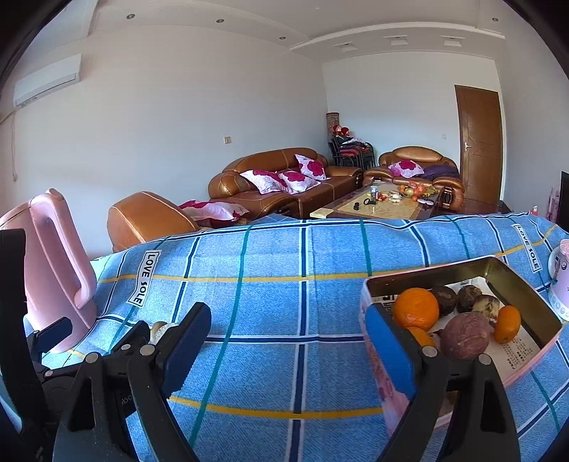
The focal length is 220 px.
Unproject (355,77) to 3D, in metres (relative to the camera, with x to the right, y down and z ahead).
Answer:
(1.316, -3.231, 3.150)

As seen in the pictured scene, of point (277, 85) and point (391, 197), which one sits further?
point (277, 85)

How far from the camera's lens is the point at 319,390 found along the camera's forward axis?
0.475 feet

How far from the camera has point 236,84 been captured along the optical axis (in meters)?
2.24

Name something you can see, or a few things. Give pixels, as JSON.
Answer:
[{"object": "pink-rimmed tin tray", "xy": [519, 281]}, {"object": "pink cup", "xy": [561, 281]}, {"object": "purple passion fruit", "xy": [466, 337]}]

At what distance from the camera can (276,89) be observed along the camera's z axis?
2734 millimetres

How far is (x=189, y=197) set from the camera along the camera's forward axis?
86.11 inches

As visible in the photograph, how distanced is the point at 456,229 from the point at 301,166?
9.006ft

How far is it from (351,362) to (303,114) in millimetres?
3902

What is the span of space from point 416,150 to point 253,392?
12.737 feet

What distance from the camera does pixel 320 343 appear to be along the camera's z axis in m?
0.19

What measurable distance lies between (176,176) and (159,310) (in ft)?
7.21

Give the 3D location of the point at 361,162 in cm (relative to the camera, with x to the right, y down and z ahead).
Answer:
(126.0, -138.7, 336.1)

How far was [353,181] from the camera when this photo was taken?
9.652 ft

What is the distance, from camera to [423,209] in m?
1.36

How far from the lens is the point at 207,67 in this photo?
1.85 meters

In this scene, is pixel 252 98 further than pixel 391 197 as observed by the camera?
Yes

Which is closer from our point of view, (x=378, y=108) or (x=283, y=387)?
(x=283, y=387)
